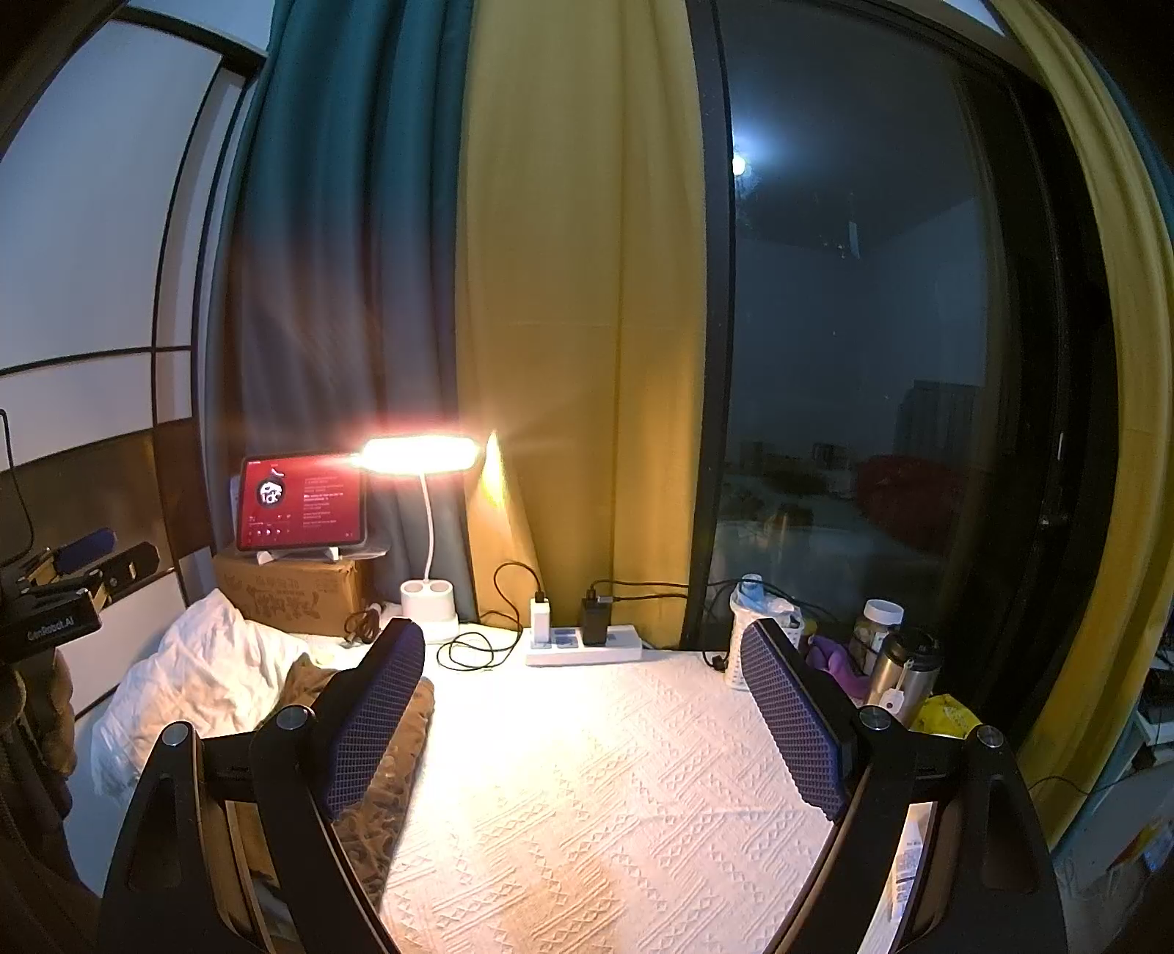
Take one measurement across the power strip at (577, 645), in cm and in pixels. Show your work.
Physical size: about 18.0 cm
Endpoints: (526, 647), (641, 643)
Size in the image = sqrt((641 - 526)^2 + (647 - 643)^2) = 115 px
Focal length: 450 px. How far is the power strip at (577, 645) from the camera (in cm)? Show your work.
Distance = focal length * physical size / size in the image = 450 * 18.0 / 115 = 70.4 cm
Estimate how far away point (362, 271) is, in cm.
55.3
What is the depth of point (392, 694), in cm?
8.7
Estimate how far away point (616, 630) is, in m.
0.71
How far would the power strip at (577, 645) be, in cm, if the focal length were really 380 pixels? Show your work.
Distance = focal length * physical size / size in the image = 380 * 18.0 / 115 = 59.5 cm
